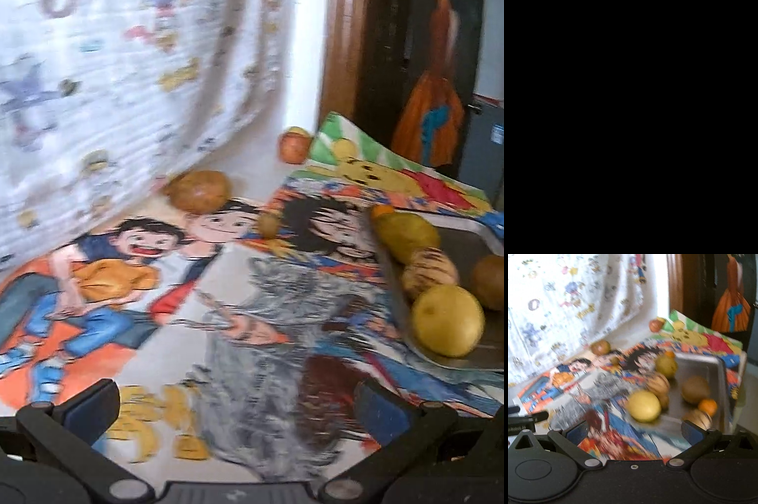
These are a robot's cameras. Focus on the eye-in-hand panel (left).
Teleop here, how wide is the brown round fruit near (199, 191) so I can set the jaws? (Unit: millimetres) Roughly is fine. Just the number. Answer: 53
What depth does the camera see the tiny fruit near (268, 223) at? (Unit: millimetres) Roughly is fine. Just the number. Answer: 381
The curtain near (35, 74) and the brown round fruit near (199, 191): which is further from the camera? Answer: brown round fruit
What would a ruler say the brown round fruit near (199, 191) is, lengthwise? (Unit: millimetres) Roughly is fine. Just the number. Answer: 82
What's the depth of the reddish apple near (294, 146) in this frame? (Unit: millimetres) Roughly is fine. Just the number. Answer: 620
